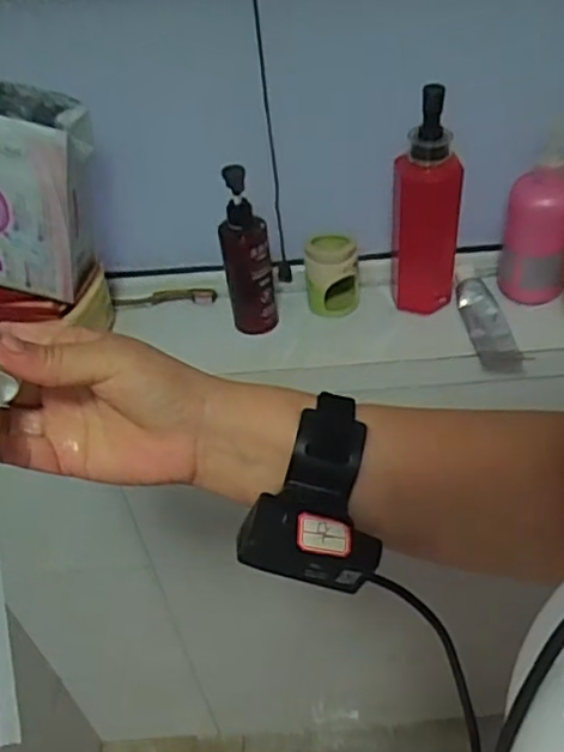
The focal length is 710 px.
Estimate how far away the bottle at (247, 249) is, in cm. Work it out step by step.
Opposite edges: (231, 164), (259, 334)
Physical span ≈ 18.3 cm
Span in the image = √((259 − 231)² + (334 − 164)²) = 172 px
Distance = focal length × physical span / span in the image = 710 × 18.3 / 172 = 75.5 cm
